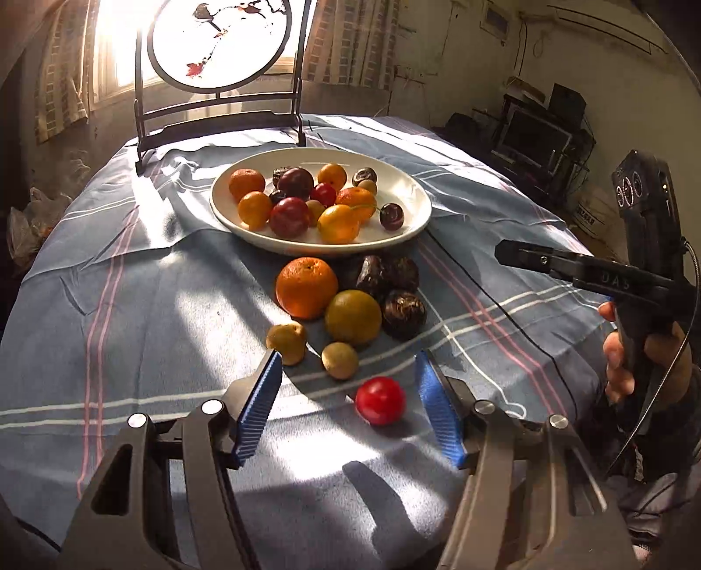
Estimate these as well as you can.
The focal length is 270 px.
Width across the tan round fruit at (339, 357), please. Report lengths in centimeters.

The tan round fruit at (339, 357): about 2.4 centimeters.

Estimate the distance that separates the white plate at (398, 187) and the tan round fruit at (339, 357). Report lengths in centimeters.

approx 27.2 centimeters

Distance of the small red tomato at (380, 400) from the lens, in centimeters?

About 13.5 centimeters from the camera.

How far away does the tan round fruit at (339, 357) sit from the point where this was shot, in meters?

Looks like 0.161 meters.

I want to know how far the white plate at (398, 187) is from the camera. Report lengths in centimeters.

Estimated at 35.0 centimeters.

